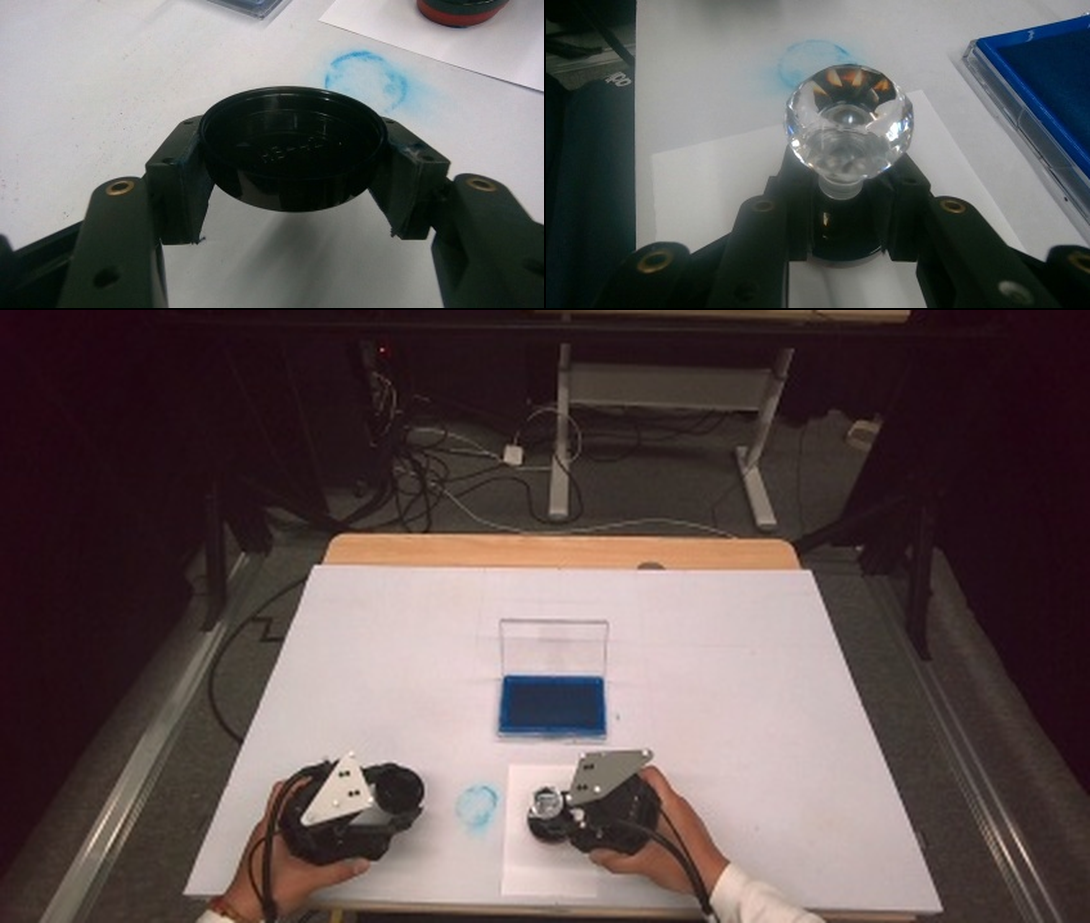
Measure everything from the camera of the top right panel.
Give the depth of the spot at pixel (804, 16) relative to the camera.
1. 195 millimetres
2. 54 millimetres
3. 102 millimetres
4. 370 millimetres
1.

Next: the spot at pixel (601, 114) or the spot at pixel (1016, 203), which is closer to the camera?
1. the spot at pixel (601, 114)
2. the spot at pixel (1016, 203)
2.

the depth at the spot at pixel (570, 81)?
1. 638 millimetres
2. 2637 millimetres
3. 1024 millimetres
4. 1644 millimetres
3.

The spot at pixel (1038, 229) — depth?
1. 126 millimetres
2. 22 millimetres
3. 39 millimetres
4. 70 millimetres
1.

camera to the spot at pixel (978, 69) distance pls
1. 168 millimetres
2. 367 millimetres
1.

